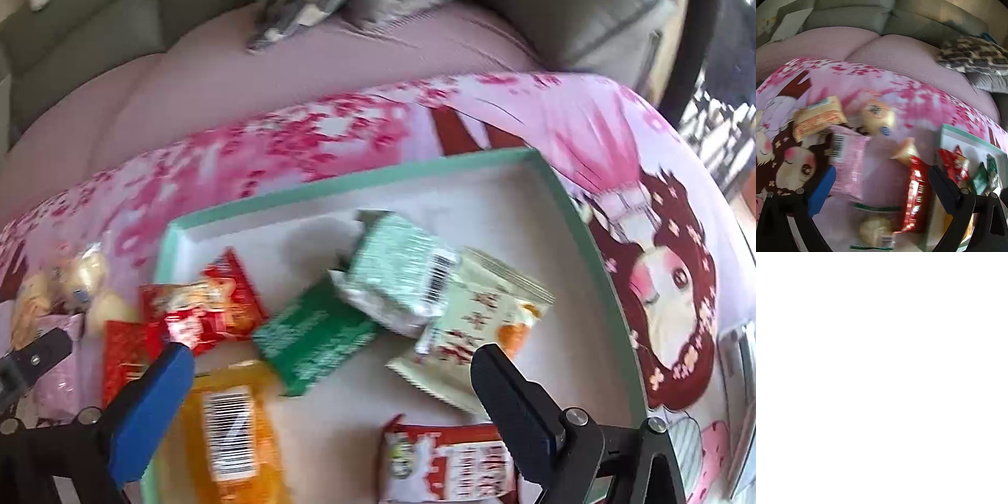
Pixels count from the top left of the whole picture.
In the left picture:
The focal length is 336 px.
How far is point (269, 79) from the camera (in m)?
0.388
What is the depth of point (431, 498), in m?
0.122
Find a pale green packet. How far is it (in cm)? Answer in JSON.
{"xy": [394, 276], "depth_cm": 16.4}
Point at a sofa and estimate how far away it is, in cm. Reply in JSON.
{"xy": [269, 70], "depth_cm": 39.6}
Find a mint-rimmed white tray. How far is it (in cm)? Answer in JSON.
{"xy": [351, 179], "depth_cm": 23.4}
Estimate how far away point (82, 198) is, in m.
0.369
